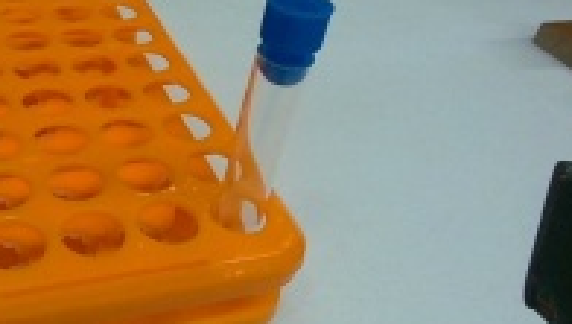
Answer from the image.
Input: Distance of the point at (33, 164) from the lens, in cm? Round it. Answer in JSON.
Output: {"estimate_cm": 19}
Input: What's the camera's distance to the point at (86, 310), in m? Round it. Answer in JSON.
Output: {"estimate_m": 0.16}
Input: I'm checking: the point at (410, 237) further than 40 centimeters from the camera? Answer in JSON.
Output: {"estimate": false}
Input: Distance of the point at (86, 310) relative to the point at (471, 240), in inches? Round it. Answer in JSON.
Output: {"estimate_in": 7}
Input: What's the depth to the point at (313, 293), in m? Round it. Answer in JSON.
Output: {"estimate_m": 0.24}
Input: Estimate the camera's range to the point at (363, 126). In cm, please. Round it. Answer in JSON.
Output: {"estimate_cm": 34}
